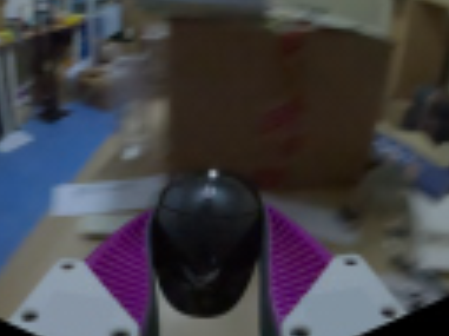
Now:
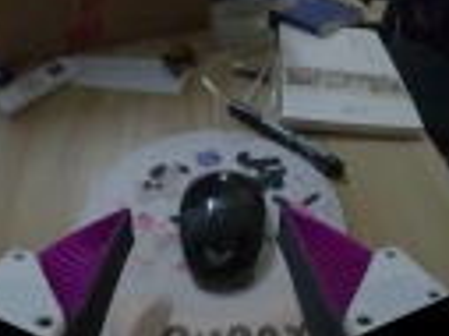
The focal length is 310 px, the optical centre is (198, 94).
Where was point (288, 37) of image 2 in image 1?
[418, 202]
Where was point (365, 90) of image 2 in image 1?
out of view
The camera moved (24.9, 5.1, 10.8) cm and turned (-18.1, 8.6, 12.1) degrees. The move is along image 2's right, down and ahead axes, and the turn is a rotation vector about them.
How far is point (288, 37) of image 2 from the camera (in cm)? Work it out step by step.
Match in image 1: (418, 202)
Lens distortion: too large to triangulate
Estimated depth ~ 46.4 cm
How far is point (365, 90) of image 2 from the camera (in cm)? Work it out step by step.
Match in image 1: out of view, so can't triangulate
Estimated depth ~ 34.8 cm
